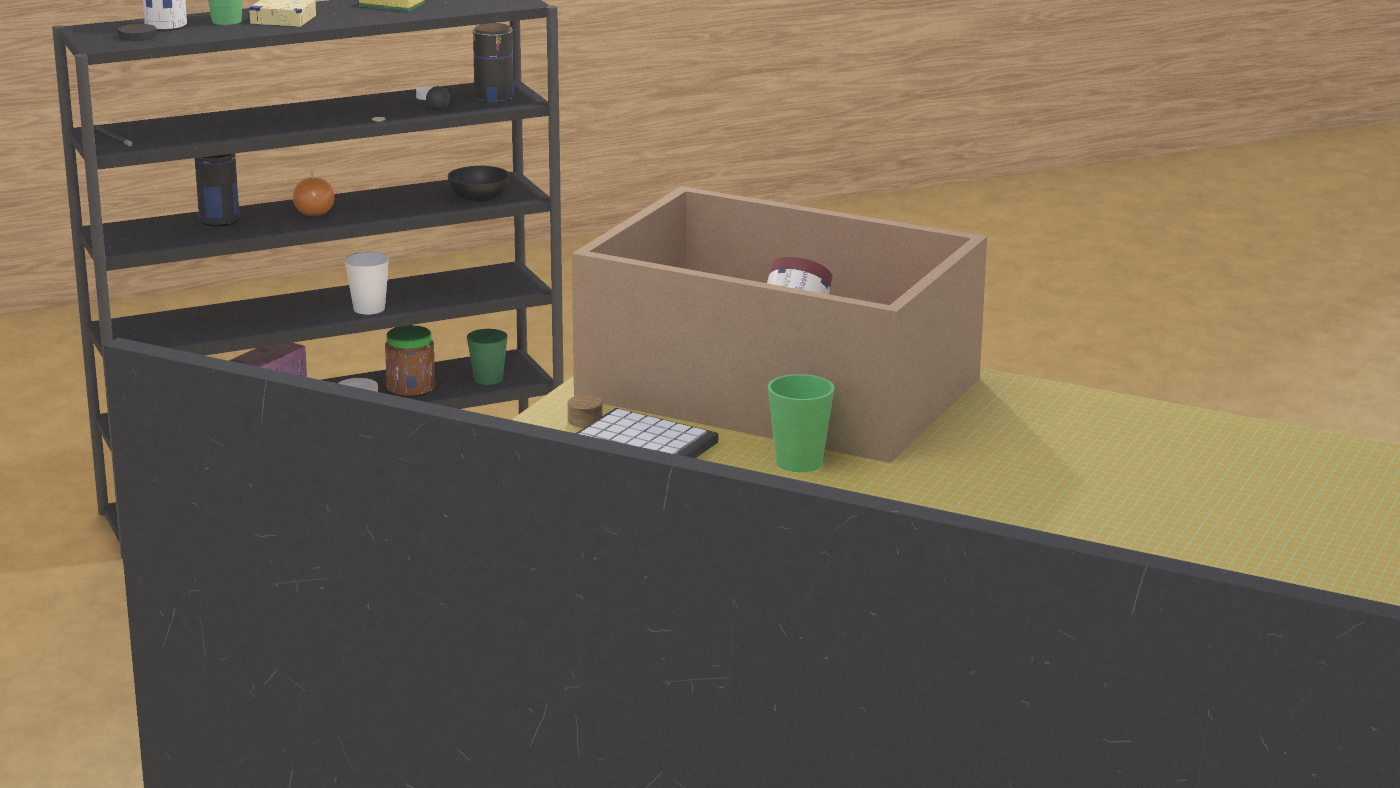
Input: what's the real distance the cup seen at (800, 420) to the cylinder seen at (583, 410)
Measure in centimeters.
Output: approx. 26 centimeters
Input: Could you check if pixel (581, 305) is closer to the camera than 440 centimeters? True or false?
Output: true
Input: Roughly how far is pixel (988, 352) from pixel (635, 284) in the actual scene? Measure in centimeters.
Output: approx. 244 centimeters
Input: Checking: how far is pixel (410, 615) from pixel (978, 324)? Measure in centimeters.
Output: approx. 98 centimeters
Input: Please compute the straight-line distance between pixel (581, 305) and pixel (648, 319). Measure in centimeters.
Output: approx. 8 centimeters
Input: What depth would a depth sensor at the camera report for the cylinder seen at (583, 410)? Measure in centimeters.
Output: approx. 275 centimeters
